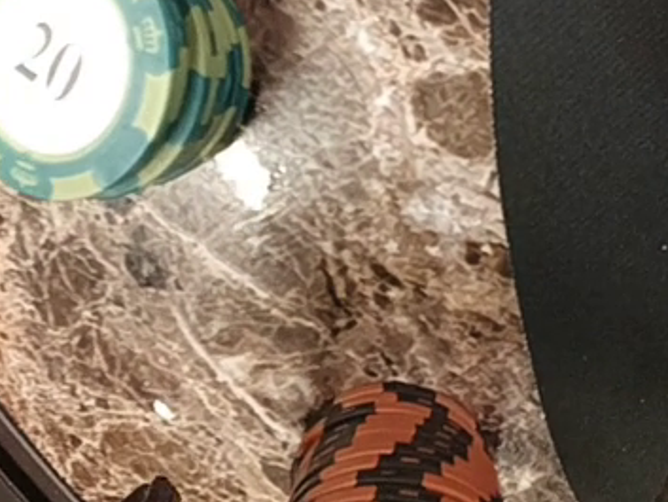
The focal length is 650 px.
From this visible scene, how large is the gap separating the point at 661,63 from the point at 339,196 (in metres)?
0.06

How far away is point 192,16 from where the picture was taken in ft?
0.28

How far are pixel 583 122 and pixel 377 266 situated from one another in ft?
0.14

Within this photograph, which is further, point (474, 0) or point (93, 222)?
point (93, 222)

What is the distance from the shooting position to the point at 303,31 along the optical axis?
10.5cm

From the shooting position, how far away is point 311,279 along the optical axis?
0.392ft

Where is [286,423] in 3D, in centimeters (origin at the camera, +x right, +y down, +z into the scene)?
(-1.0, 3.5, 13.1)

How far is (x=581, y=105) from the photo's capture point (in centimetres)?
10.0

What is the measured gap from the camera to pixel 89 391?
5.41 inches

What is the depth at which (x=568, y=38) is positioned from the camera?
9.6 centimetres

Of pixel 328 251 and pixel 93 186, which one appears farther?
pixel 328 251

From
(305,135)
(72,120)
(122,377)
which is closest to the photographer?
(72,120)

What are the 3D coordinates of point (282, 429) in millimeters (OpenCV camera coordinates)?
(-11, 37, 132)

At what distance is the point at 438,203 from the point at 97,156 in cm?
5.7

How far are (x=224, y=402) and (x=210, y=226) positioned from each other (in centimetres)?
3.8

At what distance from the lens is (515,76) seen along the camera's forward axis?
100 millimetres

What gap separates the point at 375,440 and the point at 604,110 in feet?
0.22

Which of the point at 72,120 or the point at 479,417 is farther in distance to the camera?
the point at 479,417

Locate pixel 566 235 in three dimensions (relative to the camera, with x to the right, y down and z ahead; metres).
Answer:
(0.040, -0.002, 0.107)

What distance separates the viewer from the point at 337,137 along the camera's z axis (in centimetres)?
11.0

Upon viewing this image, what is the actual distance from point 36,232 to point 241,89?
57 mm

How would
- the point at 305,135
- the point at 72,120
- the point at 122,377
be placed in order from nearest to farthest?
1. the point at 72,120
2. the point at 305,135
3. the point at 122,377

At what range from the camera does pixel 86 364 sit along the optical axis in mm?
135
